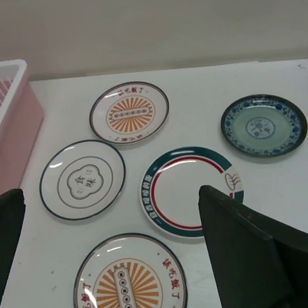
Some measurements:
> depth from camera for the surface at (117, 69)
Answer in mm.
About 769 mm.
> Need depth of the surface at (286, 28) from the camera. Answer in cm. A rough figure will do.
I'd estimate 65 cm.
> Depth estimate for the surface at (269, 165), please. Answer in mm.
559 mm or so.
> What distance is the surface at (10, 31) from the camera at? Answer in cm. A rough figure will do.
That's 69 cm.
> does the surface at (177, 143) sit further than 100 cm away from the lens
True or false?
False
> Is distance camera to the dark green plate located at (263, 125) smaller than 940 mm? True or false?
True
